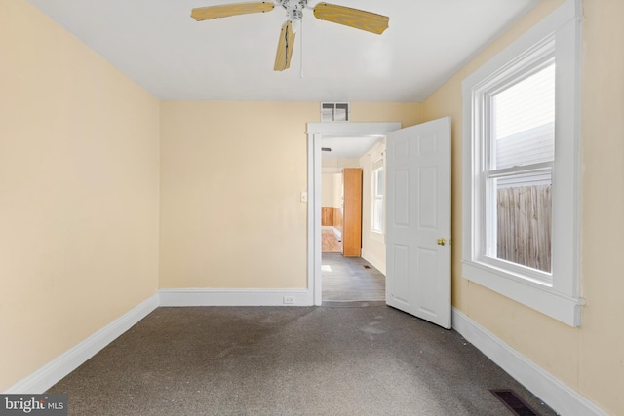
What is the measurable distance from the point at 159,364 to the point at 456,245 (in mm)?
2749

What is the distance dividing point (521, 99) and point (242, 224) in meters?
2.88

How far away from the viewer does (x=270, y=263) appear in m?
3.39

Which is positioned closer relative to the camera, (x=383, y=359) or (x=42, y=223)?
(x=42, y=223)

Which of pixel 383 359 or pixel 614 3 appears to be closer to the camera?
pixel 614 3

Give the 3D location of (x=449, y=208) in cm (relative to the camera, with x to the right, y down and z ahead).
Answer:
(132, 1, 269)

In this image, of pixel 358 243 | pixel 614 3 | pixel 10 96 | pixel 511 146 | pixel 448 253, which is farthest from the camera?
pixel 358 243

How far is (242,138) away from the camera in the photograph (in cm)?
337

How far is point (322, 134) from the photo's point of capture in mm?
3398

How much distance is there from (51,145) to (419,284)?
3333mm

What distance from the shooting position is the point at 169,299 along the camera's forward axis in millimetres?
3330

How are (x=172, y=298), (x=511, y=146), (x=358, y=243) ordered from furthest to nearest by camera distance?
(x=358, y=243), (x=172, y=298), (x=511, y=146)

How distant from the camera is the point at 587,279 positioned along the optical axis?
1.48 m

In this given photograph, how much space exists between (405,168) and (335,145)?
2.85m

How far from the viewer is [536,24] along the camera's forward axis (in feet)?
5.81

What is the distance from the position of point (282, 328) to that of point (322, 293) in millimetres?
1181

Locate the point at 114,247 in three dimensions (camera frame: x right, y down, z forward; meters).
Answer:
(-1.80, 0.36, 2.56)

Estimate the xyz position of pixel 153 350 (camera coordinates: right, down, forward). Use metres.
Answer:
(-1.31, 1.18, 2.33)

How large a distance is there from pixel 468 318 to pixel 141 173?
352cm

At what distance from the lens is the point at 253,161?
3371mm

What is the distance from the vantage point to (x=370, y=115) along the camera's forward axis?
11.2 ft

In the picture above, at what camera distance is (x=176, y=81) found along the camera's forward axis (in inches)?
111

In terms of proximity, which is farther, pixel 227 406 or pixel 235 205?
pixel 235 205
